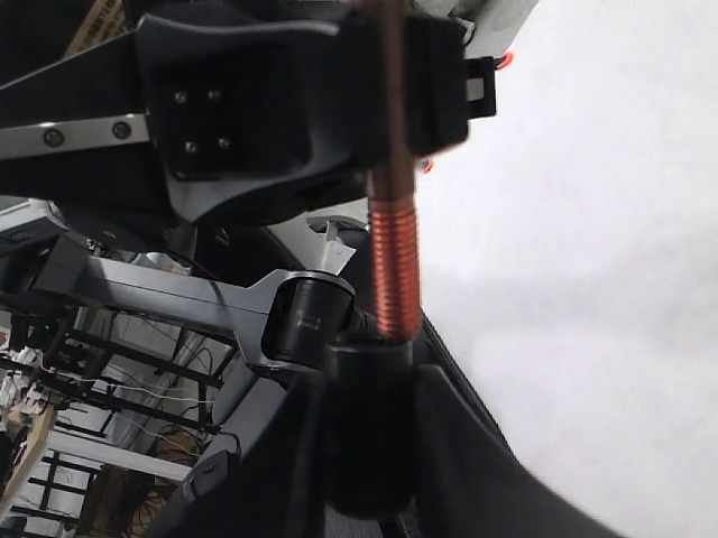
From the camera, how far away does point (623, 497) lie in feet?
1.159

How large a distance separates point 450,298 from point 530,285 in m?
0.099

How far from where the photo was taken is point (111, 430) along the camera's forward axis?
349.7 cm

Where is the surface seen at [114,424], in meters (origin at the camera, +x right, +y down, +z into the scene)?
(-1.552, 1.115, 3.479)

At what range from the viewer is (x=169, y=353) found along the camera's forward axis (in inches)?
124.19

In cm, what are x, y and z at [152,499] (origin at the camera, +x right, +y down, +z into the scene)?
(-105.0, 126.0, 276.9)

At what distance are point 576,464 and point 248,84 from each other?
366mm

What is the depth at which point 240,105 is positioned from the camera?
0.131 meters

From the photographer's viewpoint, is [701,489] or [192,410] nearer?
[701,489]

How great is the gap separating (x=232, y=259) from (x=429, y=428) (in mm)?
1095

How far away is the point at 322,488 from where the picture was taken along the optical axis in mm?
103

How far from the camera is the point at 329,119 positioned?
11.3 cm

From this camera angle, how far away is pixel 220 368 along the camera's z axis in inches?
114.31

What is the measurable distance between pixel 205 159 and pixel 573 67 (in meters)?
0.527

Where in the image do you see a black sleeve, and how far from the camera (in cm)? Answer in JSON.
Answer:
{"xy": [369, 419], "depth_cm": 10.4}

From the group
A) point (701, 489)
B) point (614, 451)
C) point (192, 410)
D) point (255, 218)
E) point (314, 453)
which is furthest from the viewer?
point (192, 410)

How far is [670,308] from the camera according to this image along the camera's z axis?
38.1cm

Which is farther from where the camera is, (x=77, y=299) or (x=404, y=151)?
(x=77, y=299)
